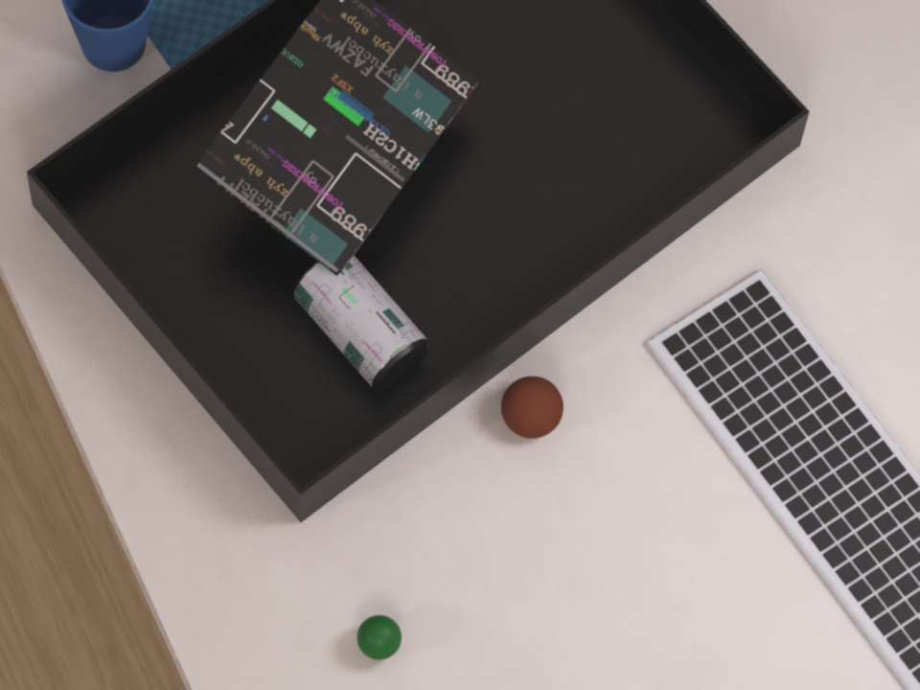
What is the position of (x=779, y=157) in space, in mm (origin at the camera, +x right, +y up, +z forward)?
(299, 175, 3524)

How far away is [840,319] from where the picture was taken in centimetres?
347.6

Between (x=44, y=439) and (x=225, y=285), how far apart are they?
0.746 meters

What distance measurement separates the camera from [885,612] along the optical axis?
335.2cm

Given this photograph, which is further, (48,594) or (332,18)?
(48,594)

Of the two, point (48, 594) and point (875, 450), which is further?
point (48, 594)

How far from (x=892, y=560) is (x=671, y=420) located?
239mm

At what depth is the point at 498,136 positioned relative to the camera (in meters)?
3.531

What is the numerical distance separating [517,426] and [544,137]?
1.009 feet

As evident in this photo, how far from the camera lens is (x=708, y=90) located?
3556 mm

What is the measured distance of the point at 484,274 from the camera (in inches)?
136.91

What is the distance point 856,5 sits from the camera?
359.9cm

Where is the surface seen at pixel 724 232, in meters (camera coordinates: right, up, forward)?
(0.246, 0.105, 3.505)

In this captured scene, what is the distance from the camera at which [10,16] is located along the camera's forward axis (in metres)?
3.564

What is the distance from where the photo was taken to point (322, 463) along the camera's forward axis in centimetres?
340.3

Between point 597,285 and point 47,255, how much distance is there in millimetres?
509

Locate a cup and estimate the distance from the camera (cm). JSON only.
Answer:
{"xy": [110, 31], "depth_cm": 344.1}

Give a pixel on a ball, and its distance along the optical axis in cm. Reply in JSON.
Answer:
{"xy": [532, 406], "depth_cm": 337.4}

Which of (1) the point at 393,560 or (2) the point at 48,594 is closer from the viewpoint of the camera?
(1) the point at 393,560
